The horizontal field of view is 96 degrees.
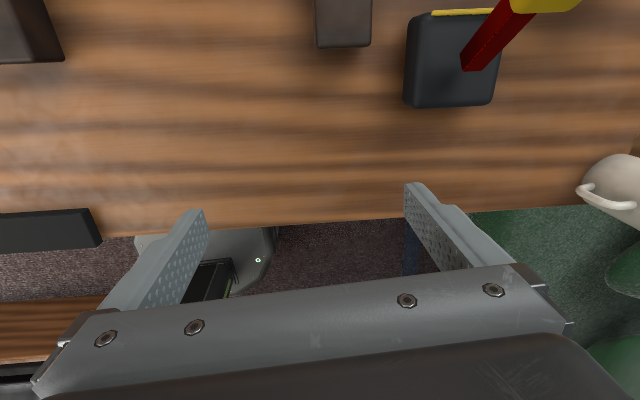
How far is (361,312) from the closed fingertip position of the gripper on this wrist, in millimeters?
100

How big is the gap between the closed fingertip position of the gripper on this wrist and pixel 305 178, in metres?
0.266

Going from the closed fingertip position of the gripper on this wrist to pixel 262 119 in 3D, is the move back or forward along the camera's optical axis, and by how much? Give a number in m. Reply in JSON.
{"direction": "forward", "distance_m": 0.222}

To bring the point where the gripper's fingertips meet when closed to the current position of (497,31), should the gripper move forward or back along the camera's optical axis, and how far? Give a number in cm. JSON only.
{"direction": "forward", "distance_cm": 8.2}

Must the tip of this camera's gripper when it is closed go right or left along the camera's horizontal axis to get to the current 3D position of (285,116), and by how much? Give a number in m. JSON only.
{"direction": "left", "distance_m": 0.038}

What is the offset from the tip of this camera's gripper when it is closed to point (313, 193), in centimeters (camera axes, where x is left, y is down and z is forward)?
(0.2, -1.6, 27.4)

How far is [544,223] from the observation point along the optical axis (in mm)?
893

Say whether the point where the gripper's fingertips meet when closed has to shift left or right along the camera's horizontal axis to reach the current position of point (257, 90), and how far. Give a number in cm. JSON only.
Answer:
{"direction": "left", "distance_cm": 7.1}

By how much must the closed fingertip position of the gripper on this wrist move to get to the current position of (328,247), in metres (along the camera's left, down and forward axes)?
(-0.049, 0.224, 1.244)

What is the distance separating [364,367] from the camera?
2.16 inches

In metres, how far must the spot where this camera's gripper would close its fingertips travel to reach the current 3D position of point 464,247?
0.085

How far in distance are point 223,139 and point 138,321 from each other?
35.2 centimetres

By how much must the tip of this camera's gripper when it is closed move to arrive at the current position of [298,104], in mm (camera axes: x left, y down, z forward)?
(20, -131, 217)

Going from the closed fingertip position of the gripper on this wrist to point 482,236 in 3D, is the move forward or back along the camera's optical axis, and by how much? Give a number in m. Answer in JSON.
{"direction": "back", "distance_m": 0.055}

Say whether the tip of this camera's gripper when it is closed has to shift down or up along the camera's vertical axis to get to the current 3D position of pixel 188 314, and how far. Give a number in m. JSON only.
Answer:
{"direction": "down", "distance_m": 0.022}

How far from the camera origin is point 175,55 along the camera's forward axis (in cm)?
34.7

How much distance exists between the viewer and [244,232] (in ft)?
3.483

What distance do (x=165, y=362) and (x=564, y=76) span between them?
0.521m

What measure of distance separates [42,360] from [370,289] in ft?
5.500

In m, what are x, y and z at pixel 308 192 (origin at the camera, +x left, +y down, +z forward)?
(0.017, -0.011, 0.436)
